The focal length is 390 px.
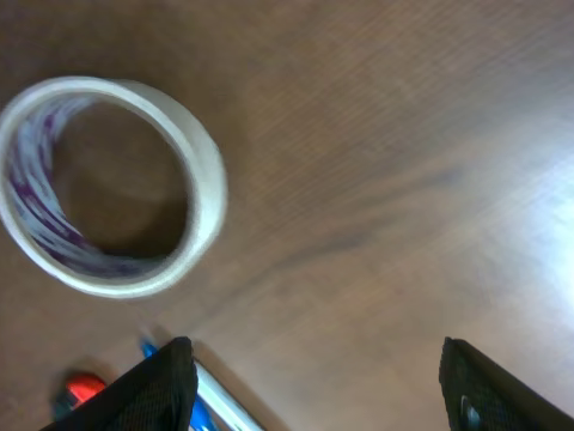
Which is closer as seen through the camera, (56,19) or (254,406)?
(56,19)

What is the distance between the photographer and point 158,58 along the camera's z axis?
0.168m

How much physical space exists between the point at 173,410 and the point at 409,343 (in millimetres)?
140

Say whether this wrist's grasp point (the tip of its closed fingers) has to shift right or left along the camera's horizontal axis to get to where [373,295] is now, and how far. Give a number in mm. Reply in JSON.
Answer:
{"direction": "right", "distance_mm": 34}

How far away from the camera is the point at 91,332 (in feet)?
0.706

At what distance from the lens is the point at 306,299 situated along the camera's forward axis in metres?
0.192

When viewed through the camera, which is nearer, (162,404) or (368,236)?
(162,404)

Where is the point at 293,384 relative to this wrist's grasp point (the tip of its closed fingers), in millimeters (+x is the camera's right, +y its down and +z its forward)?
(-4, 56, 114)

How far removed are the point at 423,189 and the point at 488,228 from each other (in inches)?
1.39

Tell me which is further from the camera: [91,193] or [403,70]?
[91,193]

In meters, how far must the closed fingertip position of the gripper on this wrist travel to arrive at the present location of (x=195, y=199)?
0.087

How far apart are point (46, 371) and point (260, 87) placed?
19.7cm

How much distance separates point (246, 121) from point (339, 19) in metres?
0.056

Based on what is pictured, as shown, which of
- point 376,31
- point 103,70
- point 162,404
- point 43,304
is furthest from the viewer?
point 43,304

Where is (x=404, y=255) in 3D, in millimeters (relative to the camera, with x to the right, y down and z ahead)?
(56, 19, 179)

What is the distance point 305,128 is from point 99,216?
107 millimetres

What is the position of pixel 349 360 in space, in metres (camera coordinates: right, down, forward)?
(0.033, 0.075, 0.199)

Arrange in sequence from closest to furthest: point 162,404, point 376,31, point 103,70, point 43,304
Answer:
point 162,404
point 376,31
point 103,70
point 43,304

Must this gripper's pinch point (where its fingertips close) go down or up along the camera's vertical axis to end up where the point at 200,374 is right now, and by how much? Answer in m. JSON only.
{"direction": "down", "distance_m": 0.049}

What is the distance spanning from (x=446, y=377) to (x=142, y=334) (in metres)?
0.169

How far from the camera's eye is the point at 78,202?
0.193 m

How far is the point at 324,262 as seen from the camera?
18.5 cm

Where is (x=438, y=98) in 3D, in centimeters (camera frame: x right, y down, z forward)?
(6.3, -4.9, 15.7)

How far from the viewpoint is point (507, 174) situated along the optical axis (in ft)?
0.530

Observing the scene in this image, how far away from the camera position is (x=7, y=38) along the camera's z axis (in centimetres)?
17.5

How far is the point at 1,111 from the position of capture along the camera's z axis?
185 millimetres

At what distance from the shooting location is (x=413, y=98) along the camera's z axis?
15.8cm
